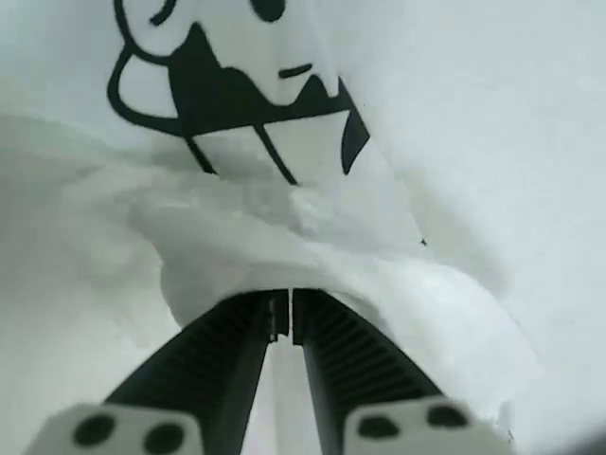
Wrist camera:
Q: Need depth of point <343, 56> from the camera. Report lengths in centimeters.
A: 12.9 cm.
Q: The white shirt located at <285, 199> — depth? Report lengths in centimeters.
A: 13.3 cm.
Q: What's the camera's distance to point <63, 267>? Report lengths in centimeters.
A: 13.5 cm.
